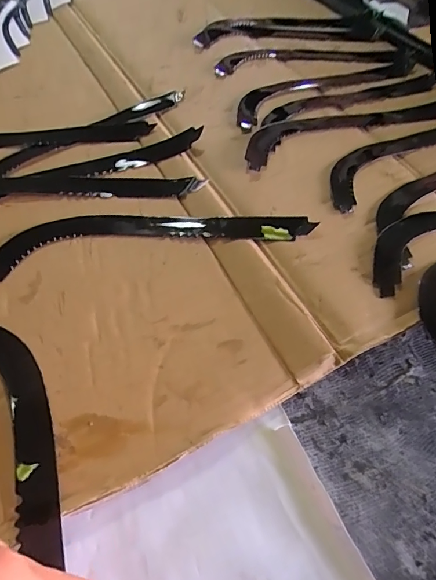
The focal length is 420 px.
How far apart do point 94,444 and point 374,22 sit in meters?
0.526

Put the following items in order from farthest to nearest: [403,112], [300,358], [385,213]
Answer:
[403,112] → [385,213] → [300,358]

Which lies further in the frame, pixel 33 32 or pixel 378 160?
pixel 33 32

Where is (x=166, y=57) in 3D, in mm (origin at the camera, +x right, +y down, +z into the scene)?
(-52, -233, 424)

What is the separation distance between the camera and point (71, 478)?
0.201m

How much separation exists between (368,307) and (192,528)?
157mm

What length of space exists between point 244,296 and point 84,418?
0.115 meters

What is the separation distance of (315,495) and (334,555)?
2.5cm

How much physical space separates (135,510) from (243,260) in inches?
6.16

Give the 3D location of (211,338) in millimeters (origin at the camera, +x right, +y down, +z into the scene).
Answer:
(-4, 28, 245)

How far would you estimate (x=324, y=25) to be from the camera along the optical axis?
0.492 metres

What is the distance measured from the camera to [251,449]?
0.716 ft

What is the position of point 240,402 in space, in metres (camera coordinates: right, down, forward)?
(0.012, 0.059, 0.222)

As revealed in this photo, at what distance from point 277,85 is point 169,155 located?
14.6 cm

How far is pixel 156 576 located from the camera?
18.6 cm

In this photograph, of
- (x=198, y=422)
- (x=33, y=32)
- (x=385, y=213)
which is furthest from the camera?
(x=33, y=32)

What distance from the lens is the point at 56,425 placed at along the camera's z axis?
0.712 ft

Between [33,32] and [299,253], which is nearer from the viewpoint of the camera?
[299,253]

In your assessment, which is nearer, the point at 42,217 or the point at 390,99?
the point at 42,217

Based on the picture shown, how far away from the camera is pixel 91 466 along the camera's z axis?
7.99 inches

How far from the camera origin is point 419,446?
8.86 inches

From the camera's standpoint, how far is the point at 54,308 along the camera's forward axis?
253 millimetres

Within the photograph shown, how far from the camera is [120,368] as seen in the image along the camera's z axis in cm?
23.1
